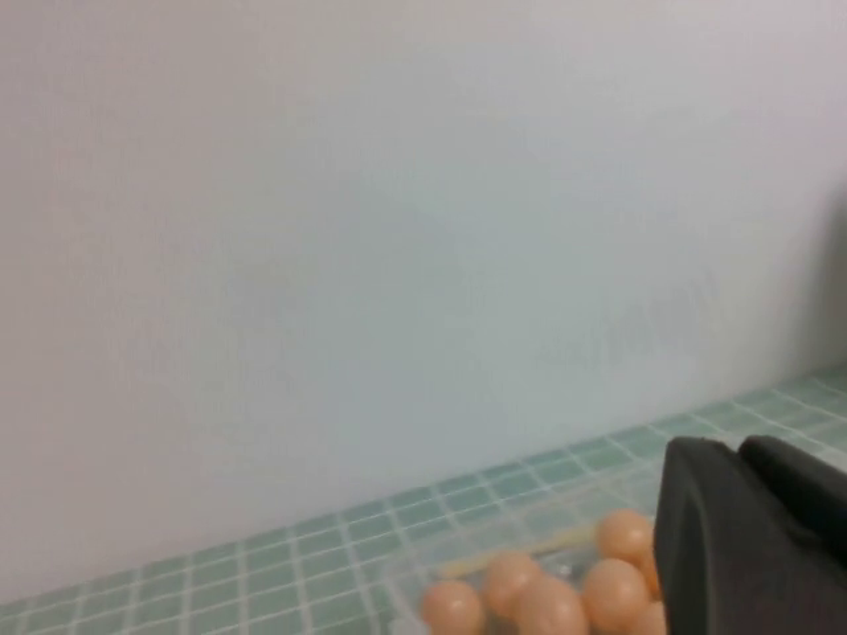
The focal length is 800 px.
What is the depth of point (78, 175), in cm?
60.7
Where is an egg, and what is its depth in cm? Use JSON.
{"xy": [451, 609], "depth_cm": 50.9}
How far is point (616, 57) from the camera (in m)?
0.697
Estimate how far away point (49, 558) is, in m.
0.692
